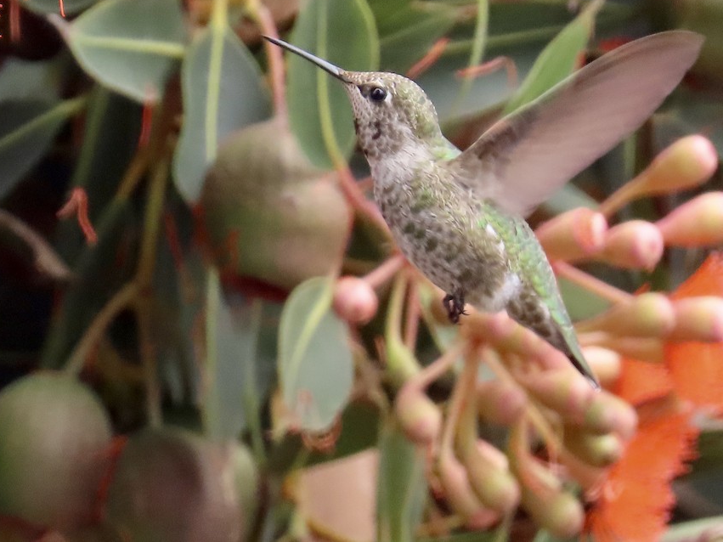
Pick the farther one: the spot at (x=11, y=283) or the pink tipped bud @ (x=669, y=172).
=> That's the spot at (x=11, y=283).
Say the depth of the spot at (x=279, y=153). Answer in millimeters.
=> Estimated at 280 millimeters.
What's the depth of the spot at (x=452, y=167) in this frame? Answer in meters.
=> Depth: 0.210 meters.
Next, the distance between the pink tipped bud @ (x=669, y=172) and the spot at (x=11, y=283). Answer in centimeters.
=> Estimated: 21.7 centimeters.
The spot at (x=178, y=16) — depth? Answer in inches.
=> 13.4 inches.
